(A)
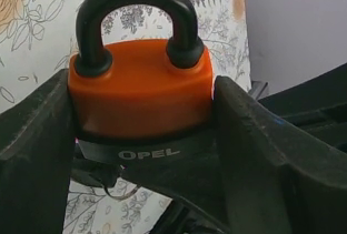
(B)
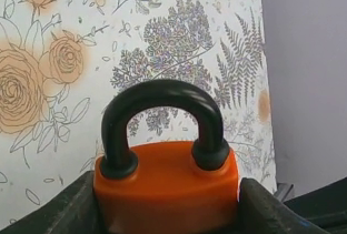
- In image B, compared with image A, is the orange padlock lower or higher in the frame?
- Lower
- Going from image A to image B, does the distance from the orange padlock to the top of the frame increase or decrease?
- Increase
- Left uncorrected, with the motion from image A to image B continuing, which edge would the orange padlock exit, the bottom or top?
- Bottom
